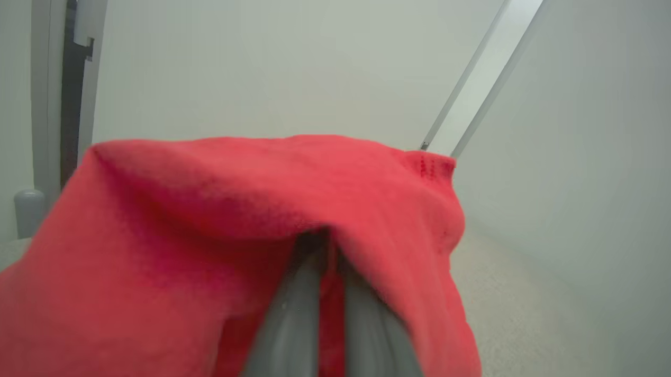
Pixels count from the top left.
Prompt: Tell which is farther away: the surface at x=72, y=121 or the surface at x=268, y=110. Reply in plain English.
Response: the surface at x=268, y=110

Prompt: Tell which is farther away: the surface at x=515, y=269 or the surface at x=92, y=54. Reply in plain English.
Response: the surface at x=515, y=269

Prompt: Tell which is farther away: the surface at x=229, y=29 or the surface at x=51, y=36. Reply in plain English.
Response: the surface at x=229, y=29

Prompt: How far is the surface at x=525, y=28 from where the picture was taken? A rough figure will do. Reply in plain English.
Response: Close to 72 centimetres.

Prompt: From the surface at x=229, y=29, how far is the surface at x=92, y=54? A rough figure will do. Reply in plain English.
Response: I get 21 centimetres.

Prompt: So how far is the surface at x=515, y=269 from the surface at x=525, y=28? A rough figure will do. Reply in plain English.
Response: Best guess: 68 centimetres.

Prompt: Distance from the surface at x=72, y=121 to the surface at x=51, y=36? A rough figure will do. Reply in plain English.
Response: ~12 centimetres

